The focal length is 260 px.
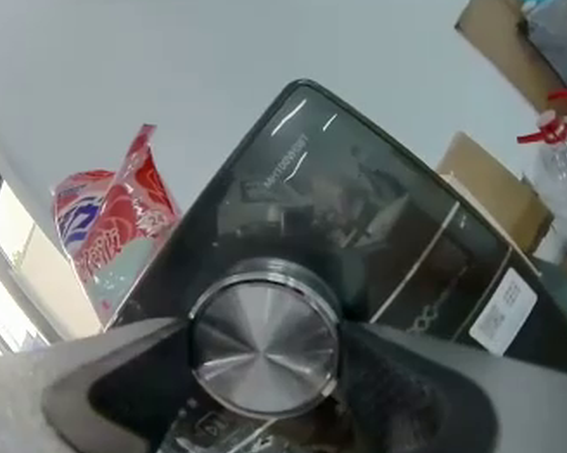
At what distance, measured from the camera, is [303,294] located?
0.093 m

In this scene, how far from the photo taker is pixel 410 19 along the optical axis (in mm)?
727

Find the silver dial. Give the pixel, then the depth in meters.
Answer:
(265, 341), 0.094 meters

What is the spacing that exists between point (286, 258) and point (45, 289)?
2.102m

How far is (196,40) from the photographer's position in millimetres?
773

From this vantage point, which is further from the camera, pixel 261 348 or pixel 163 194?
pixel 163 194

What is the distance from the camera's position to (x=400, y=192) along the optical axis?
4.59 inches

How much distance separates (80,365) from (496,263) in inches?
6.79

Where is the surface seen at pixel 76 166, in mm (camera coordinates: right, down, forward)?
(-847, -229, 873)

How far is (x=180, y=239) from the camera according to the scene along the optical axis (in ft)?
0.397

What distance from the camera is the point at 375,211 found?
0.117 meters

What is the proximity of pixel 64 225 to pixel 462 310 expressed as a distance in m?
0.381

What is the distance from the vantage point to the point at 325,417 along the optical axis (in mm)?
131

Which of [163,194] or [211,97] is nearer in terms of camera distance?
[163,194]

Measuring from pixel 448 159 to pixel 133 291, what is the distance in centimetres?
93.7

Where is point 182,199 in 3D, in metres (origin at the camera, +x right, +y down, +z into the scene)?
(-0.357, -0.091, 0.877)

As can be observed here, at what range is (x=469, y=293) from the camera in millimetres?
116

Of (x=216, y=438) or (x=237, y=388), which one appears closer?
(x=237, y=388)
